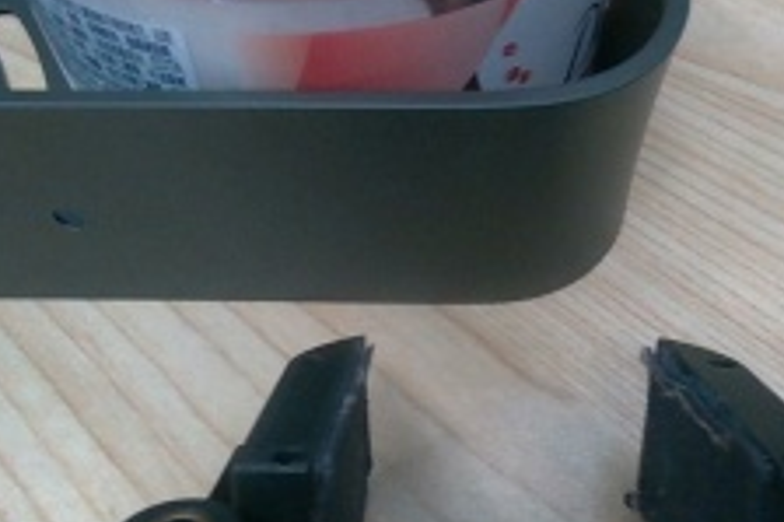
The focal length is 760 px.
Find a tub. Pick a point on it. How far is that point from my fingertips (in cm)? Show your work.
Where the fingertips would meet: pixel (492, 415), depth ≈ 11.2 cm
Tub: pixel (306, 5), depth ≈ 8.6 cm
Forward = object depth − fingertip depth = 8.6 − 11.2 = -2.6 cm
Right of the fingertips ≈ -2.3 cm
Down from the fingertips ≈ -4.8 cm
Straight-line distance = √(forward² + right² + down²) = √((-2.6)² + (-2.3)² + (-4.8)²) = 5.9 cm
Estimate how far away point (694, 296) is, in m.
0.127
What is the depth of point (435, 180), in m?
0.102
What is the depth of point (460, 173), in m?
0.101
